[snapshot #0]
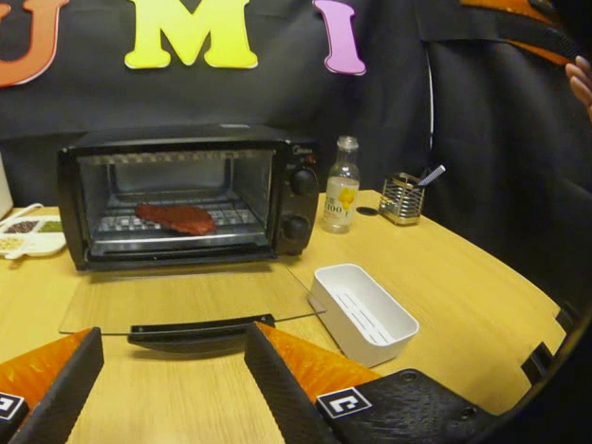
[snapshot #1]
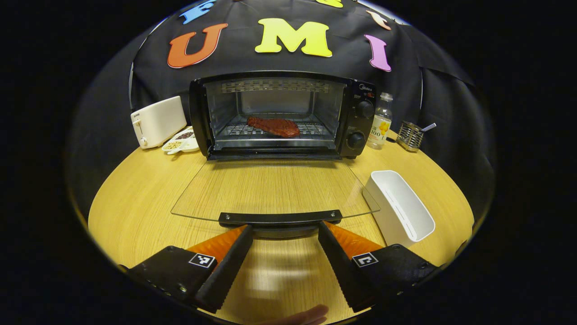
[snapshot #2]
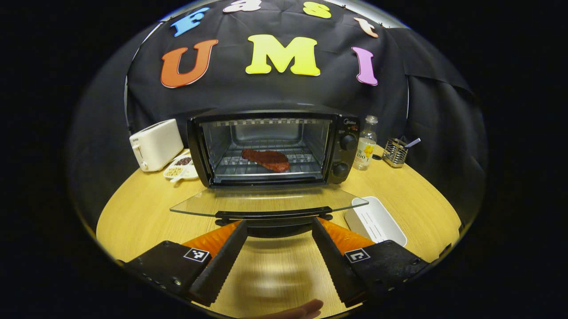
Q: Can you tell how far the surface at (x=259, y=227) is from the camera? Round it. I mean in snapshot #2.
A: Around 0.13 meters.
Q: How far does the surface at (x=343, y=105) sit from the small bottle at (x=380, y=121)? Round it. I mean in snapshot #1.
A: About 0.18 meters, straight-line.
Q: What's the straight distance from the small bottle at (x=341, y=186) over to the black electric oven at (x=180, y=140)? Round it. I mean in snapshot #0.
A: Roughly 0.30 meters.
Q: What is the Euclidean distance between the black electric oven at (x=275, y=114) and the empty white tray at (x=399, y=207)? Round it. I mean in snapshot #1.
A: It's about 0.42 meters.
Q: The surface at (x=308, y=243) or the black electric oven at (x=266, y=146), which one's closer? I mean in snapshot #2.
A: The surface at (x=308, y=243) is nearer the lens.
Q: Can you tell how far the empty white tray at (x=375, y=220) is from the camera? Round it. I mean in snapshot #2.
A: 0.22 meters.
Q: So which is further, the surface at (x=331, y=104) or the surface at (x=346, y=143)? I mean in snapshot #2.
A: The surface at (x=331, y=104) is further.
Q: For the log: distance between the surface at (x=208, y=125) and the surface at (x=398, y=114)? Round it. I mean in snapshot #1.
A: About 0.92 meters apart.
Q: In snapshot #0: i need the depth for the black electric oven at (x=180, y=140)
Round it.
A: Around 0.32 meters.
